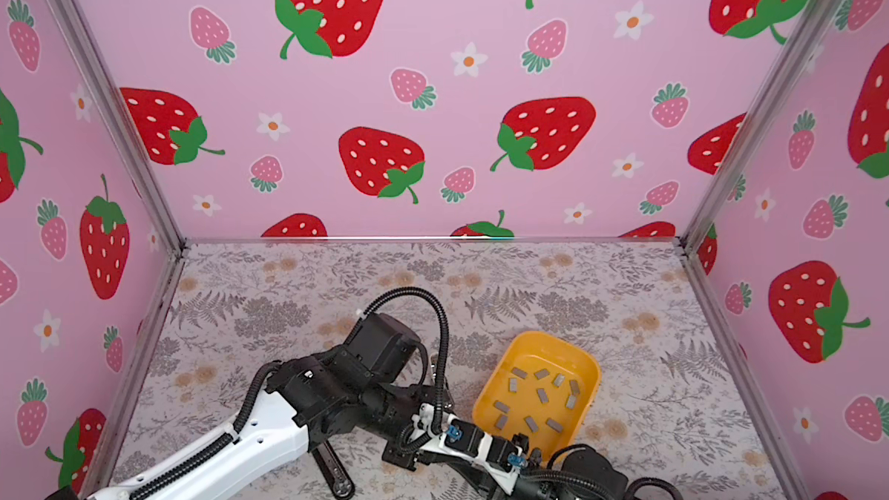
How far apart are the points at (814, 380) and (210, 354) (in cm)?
106.7
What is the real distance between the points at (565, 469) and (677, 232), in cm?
87.0
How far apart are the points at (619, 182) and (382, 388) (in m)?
0.803
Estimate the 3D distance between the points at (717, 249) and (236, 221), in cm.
108.3
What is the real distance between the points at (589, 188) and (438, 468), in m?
0.681
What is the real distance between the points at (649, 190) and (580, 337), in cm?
37.6
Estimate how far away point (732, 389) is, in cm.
100.6
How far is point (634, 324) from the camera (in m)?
1.095
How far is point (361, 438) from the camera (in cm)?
94.4
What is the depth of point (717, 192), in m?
1.151
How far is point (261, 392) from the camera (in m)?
0.519
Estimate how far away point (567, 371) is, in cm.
101.0
